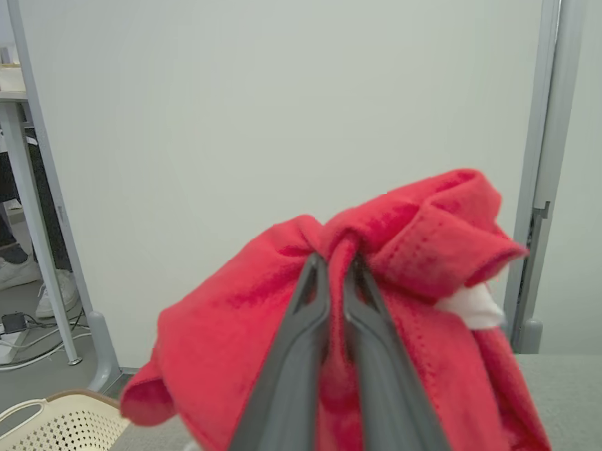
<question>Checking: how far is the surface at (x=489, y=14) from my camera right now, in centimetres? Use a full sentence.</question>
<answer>The surface at (x=489, y=14) sits 54.4cm from the camera.</answer>
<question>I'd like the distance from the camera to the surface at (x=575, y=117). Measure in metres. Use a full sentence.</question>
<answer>From where the picture was taken, the surface at (x=575, y=117) is about 0.556m away.</answer>
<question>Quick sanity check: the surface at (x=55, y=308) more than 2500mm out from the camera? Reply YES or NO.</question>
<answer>NO</answer>
